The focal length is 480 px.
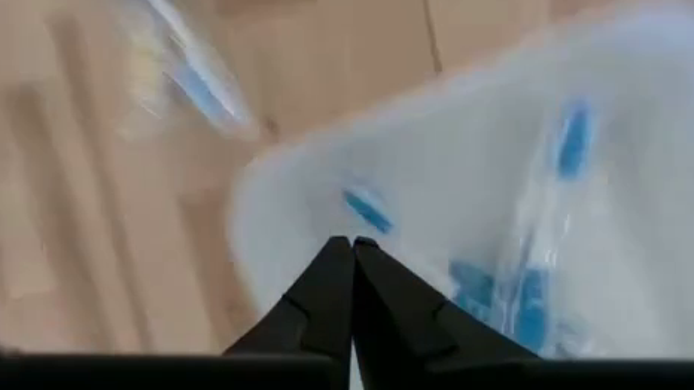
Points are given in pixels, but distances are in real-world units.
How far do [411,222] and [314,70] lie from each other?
7.8 centimetres

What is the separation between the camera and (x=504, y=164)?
204mm

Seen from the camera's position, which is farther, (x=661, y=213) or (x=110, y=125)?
(x=110, y=125)

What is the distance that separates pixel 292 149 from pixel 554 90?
0.111m

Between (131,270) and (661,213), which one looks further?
(131,270)

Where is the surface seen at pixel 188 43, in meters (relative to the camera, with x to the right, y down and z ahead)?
(-0.073, -0.069, 0.213)

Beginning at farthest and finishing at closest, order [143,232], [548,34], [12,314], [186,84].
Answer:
[12,314] → [143,232] → [186,84] → [548,34]

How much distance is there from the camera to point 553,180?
0.203 meters

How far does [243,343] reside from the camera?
6.1 centimetres

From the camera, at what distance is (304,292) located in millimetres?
77

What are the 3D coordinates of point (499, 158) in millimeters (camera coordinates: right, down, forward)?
(62, -15, 204)

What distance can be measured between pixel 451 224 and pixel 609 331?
7.8 cm

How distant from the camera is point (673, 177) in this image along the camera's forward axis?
19.7cm

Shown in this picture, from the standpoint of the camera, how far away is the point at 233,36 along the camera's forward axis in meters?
0.212

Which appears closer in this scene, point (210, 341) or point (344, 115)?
point (344, 115)

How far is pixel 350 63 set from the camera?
20.6 cm

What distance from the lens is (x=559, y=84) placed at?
0.643ft

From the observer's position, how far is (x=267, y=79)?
21.3 cm

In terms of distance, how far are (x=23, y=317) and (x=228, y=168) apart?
6.18 inches

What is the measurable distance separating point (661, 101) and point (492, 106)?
0.061 metres

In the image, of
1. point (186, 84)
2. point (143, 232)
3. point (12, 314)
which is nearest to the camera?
point (186, 84)

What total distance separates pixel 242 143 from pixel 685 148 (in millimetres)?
180

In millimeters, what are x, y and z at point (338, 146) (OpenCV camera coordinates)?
(-4, -21, 213)
